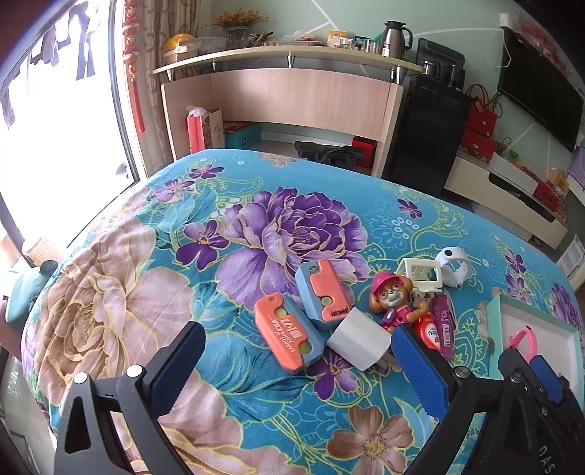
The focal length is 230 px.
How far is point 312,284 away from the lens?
0.211 m

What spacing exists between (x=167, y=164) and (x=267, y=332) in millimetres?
1531

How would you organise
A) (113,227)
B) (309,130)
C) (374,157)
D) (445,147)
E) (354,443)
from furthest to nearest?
(309,130), (374,157), (445,147), (113,227), (354,443)

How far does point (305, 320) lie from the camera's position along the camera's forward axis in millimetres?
186

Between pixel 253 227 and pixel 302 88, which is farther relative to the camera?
pixel 302 88

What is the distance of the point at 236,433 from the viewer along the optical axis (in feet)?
0.424

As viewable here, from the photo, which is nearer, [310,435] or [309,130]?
[310,435]

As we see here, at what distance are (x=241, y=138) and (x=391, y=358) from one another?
1.549 m

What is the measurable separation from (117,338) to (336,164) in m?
1.118

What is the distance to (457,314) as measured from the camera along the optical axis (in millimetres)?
213

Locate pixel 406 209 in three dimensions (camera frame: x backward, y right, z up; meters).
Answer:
(-0.325, 0.177, 0.078)

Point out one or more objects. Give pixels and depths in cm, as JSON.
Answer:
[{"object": "white block", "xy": [360, 338], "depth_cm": 15.4}]

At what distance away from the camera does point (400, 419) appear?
0.460ft

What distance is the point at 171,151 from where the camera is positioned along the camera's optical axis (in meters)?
1.163

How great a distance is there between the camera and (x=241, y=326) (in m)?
0.195

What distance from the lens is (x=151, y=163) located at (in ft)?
3.763

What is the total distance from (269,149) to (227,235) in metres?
1.424

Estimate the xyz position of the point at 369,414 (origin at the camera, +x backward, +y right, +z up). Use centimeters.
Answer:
(-14.6, 6.0, -12.9)
